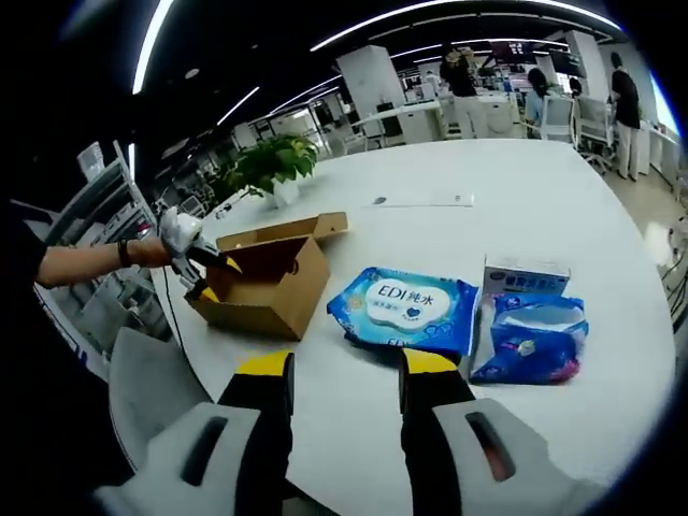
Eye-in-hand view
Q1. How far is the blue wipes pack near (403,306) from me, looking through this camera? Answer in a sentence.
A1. In this image, the depth of the blue wipes pack near (403,306) is roughly 10.1 inches.

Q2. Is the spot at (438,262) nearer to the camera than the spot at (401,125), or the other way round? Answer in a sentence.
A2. Between the spot at (401,125) and the spot at (438,262), the one that comes first in depth is the spot at (438,262).

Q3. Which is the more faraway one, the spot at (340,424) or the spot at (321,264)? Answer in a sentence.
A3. Of the spot at (340,424) and the spot at (321,264), the more remote from the camera is the spot at (321,264).

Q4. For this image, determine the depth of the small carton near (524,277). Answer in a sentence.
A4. From the lens, the small carton near (524,277) is about 7.8 inches away.

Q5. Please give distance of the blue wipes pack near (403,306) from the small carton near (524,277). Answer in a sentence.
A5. The distance separating the blue wipes pack near (403,306) and the small carton near (524,277) is roughly 6.0 inches.

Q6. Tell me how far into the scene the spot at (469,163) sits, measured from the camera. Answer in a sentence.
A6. Relative to the camera, the spot at (469,163) sits at a depth of 23.4 inches.

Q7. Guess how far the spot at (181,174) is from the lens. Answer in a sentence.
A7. The z-distance from the camera to the spot at (181,174) is 176.9 inches.

